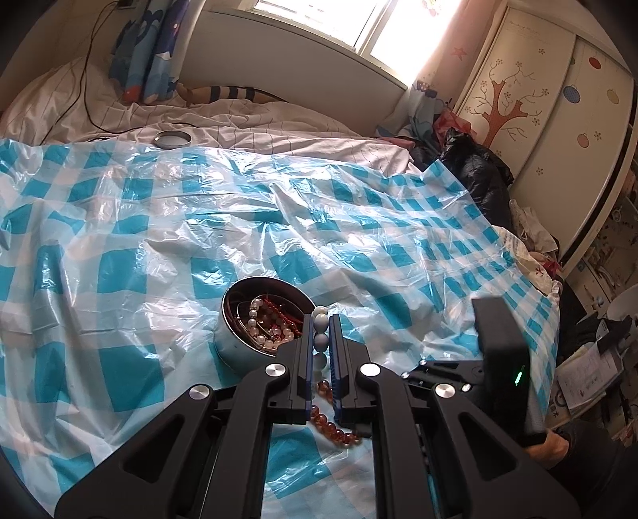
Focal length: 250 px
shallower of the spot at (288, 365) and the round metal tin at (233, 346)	The spot at (288, 365)
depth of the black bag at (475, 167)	81 centimetres
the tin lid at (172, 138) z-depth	48 centimetres
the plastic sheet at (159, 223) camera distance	28 centimetres
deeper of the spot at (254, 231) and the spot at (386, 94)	The spot at (386, 94)
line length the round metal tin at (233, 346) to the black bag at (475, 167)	106 centimetres
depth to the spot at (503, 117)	107 centimetres
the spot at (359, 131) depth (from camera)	120 centimetres
